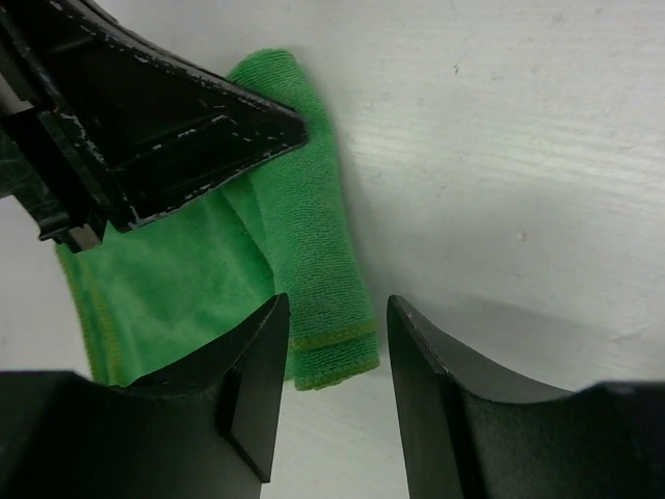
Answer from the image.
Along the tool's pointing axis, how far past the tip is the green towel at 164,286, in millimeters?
approx. 55 millimeters
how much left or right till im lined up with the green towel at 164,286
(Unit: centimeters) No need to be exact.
left 10 centimeters
